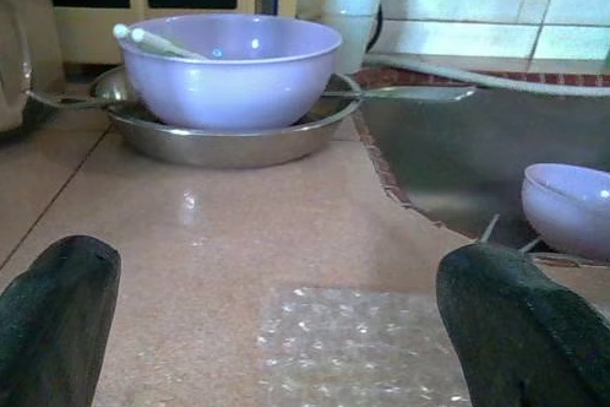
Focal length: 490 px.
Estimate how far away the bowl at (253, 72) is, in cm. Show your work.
True size ≈ 12.2 cm
Endpoints: (128, 72), (331, 72)
Apparent size = 331 − 128 = 203 px
Depth = focal length × true size / apparent size = 490 × 12.2 / 203 = 29.4 cm
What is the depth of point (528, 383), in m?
0.070
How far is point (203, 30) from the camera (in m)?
0.362
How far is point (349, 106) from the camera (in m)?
0.310
